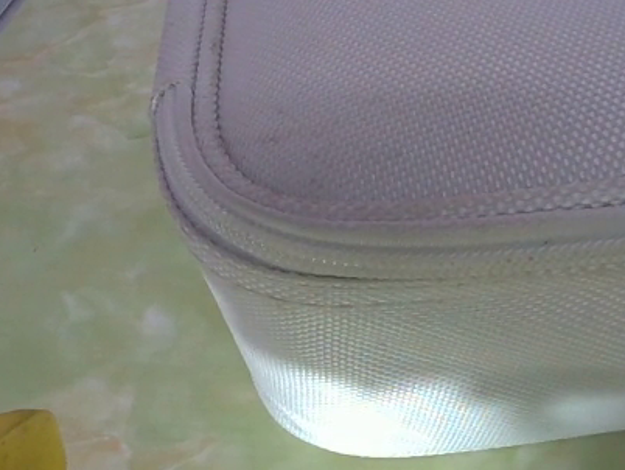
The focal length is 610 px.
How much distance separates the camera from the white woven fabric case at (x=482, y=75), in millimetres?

It's roughly 111 mm from the lens.

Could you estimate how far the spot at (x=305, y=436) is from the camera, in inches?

Looks like 6.3 in.

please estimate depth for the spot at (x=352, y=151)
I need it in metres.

Roughly 0.104 m.

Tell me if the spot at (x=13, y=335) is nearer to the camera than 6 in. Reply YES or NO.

NO

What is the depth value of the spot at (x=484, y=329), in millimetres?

About 109 mm from the camera.

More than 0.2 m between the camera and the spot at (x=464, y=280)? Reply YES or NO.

NO

